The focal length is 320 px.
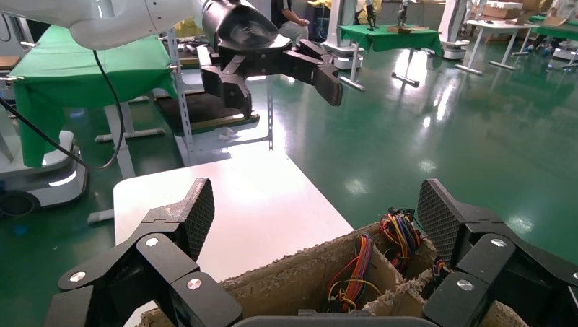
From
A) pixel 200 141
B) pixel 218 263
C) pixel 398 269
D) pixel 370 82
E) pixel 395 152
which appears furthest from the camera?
pixel 370 82

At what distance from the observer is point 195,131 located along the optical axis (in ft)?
6.11

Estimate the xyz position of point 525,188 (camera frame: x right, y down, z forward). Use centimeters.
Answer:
(176.1, 18.8, 228.4)

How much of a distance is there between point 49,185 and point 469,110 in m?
3.82

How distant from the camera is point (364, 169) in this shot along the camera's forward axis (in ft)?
8.01

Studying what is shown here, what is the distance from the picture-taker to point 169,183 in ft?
3.35

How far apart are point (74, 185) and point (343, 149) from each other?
1.94 meters

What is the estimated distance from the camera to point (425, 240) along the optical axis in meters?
0.46

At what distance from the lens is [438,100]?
3687 millimetres

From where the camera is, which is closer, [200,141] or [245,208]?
[245,208]

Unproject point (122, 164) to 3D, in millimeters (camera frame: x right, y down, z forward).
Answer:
(-863, 4, 1639)

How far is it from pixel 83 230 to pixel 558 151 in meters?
3.70

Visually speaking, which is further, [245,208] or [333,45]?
[333,45]

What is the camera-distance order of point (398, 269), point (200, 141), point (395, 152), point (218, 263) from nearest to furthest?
point (398, 269)
point (218, 263)
point (200, 141)
point (395, 152)

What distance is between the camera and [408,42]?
145.59 inches

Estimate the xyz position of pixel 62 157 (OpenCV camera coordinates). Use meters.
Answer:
(-1.237, -0.035, 1.728)

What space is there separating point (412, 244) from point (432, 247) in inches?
1.33

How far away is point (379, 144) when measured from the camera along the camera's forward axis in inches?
109.51

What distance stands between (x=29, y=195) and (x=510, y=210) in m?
2.94

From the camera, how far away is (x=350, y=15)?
14.815 ft

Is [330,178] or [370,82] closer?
[330,178]

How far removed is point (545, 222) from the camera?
6.509ft

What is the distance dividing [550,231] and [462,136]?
4.023ft
